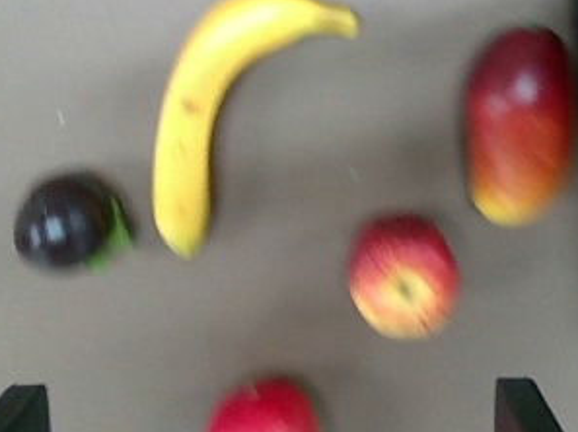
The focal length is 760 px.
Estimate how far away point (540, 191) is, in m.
0.443
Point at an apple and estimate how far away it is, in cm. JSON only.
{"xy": [403, 269], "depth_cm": 44.4}
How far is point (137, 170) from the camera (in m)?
0.494
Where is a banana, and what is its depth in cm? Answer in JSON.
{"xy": [255, 22], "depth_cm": 43.7}
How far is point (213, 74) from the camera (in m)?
0.440
